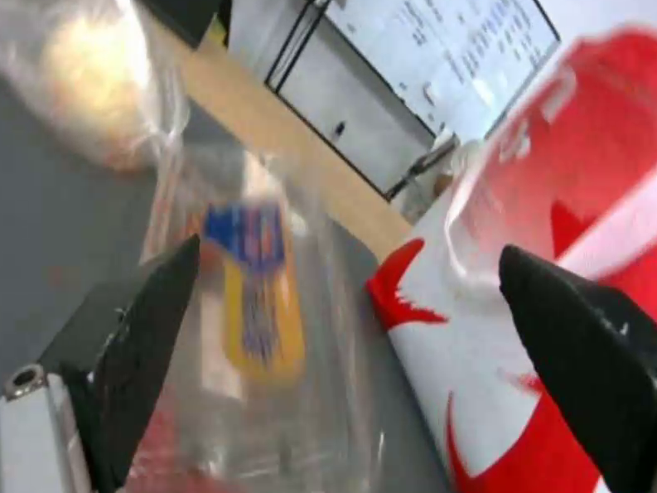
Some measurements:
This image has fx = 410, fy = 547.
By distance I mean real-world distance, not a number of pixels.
Question: Please compute the straight-line distance between the spot at pixel 524,139 and the spot at pixel 545,200.
Answer: About 4.5 centimeters

Question: I'd like to know which is nearer the camera: the spot at pixel 538,309 or the spot at pixel 330,54.
Answer: The spot at pixel 538,309

Question: Does the camera see the spot at pixel 524,139 at a greater distance than the spot at pixel 604,3?
Answer: No

Question: Out of the spot at pixel 393,418 and the spot at pixel 435,3, which is closer in?
Answer: The spot at pixel 393,418

